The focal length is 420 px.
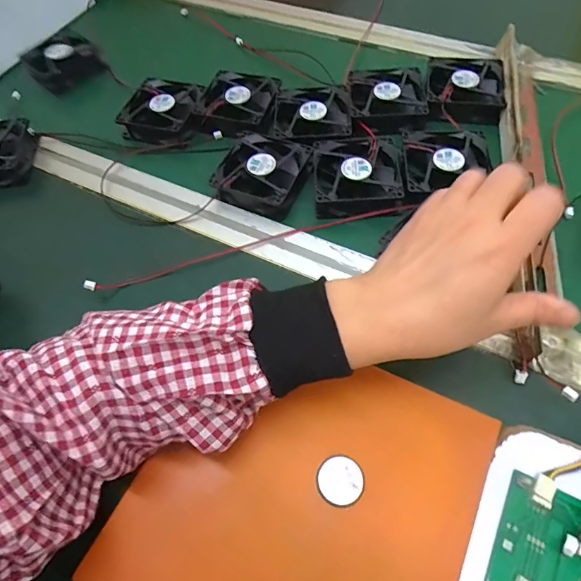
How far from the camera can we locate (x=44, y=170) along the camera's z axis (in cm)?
47.1

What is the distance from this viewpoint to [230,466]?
0.273m

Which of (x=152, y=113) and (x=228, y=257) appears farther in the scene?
(x=152, y=113)

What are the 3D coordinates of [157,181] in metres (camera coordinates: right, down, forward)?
(-0.160, -0.131, 0.508)

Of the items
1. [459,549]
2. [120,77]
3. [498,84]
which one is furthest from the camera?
[120,77]

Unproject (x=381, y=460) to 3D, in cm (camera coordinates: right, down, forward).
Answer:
(5.8, 10.9, 27.1)

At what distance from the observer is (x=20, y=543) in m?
0.196

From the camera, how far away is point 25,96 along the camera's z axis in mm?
530

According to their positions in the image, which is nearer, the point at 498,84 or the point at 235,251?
the point at 235,251

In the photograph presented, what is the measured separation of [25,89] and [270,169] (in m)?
0.360

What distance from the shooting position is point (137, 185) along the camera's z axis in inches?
19.32

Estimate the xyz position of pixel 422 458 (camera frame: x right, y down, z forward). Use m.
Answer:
(0.084, 0.107, 0.269)

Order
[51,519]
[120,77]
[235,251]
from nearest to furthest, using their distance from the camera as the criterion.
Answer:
[51,519]
[235,251]
[120,77]

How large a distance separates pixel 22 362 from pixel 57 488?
7.1 cm

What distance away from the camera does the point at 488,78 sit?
1.502 feet

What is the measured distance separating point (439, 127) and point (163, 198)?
33.9 cm

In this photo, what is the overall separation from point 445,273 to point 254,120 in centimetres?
30.5

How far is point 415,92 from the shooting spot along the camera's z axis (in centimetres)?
46.7

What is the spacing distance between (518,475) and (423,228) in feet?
0.540

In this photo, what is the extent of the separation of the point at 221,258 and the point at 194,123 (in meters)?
0.178

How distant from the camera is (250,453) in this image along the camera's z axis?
0.902ft

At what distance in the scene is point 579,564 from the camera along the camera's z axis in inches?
9.43

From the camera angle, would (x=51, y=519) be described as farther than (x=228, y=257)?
No
